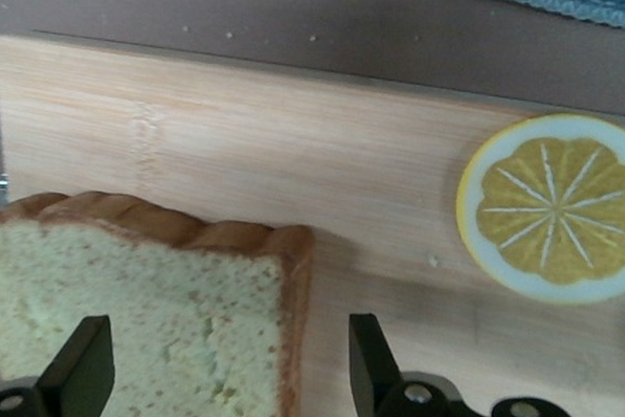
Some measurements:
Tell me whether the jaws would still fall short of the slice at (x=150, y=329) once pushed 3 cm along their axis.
yep
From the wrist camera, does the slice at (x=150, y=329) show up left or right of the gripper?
left
